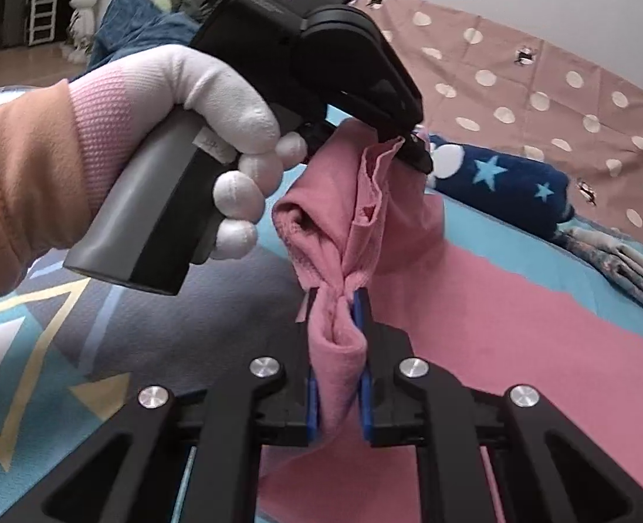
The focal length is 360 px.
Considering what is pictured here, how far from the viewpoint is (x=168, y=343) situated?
19.5cm

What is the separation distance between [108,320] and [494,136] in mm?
947

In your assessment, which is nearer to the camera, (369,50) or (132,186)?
(132,186)

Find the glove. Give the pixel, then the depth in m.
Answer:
(218, 98), 0.125 m

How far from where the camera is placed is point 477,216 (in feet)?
1.377

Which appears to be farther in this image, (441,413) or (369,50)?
(369,50)

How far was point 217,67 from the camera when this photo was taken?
0.123 m

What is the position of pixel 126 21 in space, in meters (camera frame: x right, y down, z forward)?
(-0.657, -0.748, 0.856)

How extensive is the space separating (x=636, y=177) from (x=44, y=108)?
53.23 inches

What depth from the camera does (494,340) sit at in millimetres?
250

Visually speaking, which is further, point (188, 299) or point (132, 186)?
point (188, 299)

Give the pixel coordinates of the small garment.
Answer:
(335,209)

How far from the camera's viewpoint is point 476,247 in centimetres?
35.8

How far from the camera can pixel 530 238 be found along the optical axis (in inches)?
16.16

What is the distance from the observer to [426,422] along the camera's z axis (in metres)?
0.067

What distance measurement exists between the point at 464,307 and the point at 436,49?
1.113 m

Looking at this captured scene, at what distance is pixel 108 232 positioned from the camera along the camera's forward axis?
0.353 ft

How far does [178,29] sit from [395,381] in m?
1.047

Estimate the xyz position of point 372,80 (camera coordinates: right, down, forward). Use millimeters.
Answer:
(25, -89, 162)
